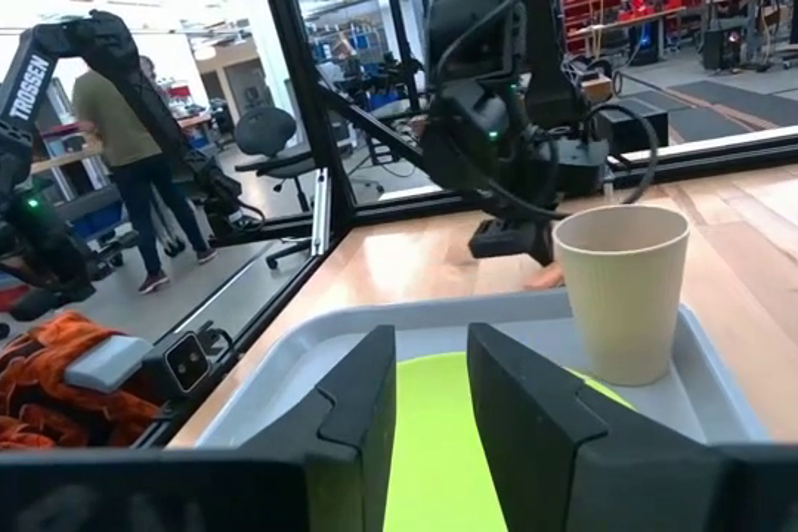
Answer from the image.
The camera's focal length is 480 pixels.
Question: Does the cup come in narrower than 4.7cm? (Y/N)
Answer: N.

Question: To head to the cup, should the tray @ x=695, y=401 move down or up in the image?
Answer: Up.

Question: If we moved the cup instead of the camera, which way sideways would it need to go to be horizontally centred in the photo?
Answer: Left.

